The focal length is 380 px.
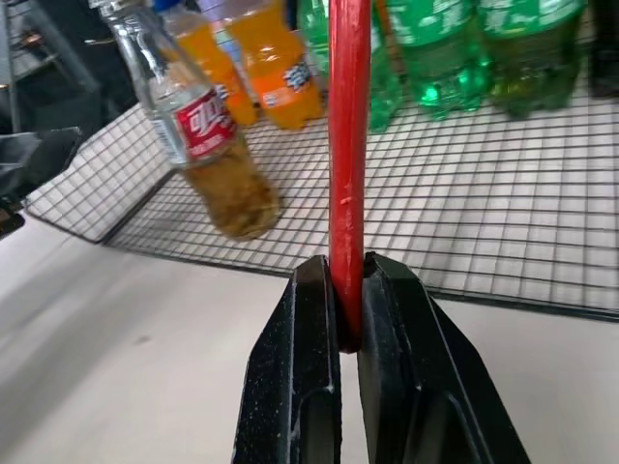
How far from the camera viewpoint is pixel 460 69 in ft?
0.906

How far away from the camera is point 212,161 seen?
0.845 ft

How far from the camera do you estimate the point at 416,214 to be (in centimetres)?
24.6

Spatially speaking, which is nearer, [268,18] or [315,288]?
[315,288]

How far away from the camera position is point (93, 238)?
1.287 ft

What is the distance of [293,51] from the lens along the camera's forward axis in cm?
35.3

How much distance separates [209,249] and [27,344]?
0.171 m

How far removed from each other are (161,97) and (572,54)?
0.260 m

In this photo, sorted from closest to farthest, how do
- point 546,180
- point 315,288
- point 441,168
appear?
point 315,288
point 546,180
point 441,168

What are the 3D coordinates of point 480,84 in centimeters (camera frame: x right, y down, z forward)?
(13.3, -11.2, 28.6)

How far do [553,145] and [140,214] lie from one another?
369mm

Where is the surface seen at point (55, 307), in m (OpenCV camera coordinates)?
(-0.220, 0.067, 0.333)

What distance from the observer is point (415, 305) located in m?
0.072

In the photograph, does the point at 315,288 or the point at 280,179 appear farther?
the point at 280,179

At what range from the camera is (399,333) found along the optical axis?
2.62 inches

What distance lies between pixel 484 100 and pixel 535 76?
0.055 meters

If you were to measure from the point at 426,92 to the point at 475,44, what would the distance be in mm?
47

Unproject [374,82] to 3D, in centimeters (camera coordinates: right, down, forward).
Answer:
(5.6, -11.9, 30.2)

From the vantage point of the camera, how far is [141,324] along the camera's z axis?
0.272 meters

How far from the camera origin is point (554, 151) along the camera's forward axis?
24.0 cm

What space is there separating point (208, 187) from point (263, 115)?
0.216 m

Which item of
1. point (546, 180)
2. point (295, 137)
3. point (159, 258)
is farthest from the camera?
point (295, 137)
